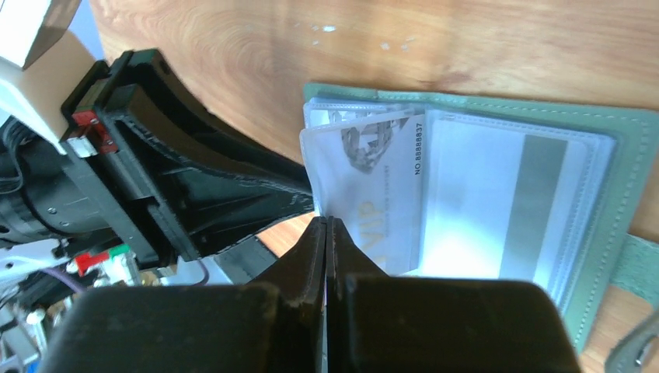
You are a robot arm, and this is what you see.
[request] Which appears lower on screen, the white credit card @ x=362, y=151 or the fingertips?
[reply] the fingertips
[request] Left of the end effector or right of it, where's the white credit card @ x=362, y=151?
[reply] right
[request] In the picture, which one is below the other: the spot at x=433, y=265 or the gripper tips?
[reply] the spot at x=433, y=265
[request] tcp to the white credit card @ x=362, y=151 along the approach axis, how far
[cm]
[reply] ~1.8 cm
